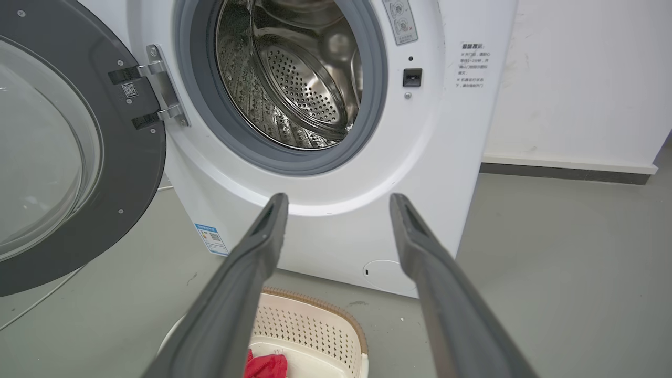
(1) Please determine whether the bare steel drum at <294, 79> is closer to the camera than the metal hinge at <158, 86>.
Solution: No
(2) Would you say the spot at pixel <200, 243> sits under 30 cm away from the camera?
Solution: No
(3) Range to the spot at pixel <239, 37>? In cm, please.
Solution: 67
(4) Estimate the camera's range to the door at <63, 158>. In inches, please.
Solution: 14
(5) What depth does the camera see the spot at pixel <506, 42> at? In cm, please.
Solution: 26
